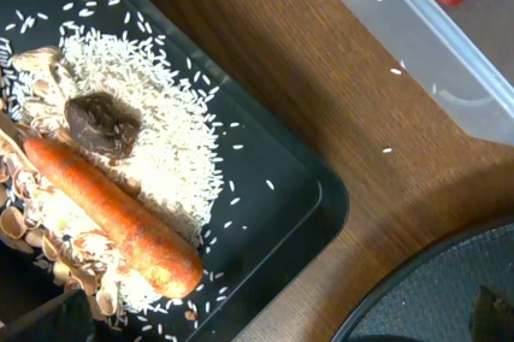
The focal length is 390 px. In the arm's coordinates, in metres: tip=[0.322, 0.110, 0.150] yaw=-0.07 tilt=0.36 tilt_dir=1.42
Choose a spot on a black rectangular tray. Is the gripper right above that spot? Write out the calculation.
Black rectangular tray: at (288, 218)
Spot straight below the gripper: (276, 200)
Offset right in the picture ≈ 0.008 m
Offset up in the picture ≈ -0.011 m
Picture right, in the arm's axes = (cos(yaw), sin(yaw)) = (cos(-0.07), sin(-0.07)) = (0.998, -0.070)
Picture up, in the arm's axes = (-sin(yaw), cos(yaw)) = (0.070, 0.998)
Move = offset right × picture right + offset up × picture up = 0.008 × (0.998, -0.070) + (-0.011) × (0.070, 0.998) = (0.007, -0.012) m
Goal = tip + move = (0.322, 0.110) + (0.007, -0.012) = (0.329, 0.098) m
Distance to move = √(0.007² + (-0.012)²) = 0.014 m
Lined up (within 0.02 m)? 0.014 < 0.02, so yes
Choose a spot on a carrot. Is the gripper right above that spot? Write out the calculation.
Carrot: at (159, 254)
Spot straight below the gripper: (276, 200)
Offset right in the picture ≈ -0.066 m
Offset up in the picture ≈ -0.026 m
Picture right, in the arm's axes = (cos(yaw), sin(yaw)) = (cos(-0.07), sin(-0.07)) = (0.998, -0.070)
Picture up, in the arm's axes = (-sin(yaw), cos(yaw)) = (0.070, 0.998)
Move = offset right × picture right + offset up × picture up = -0.066 × (0.998, -0.070) + (-0.026) × (0.070, 0.998) = (-0.068, -0.021) m
Goal = tip + move = (0.322, 0.110) + (-0.068, -0.021) = (0.254, 0.089) m
Distance to move = √((-0.068)² + (-0.021)²) = 0.071 m
Lined up (within 0.02 m)? 0.071 ≥ 0.02, so no
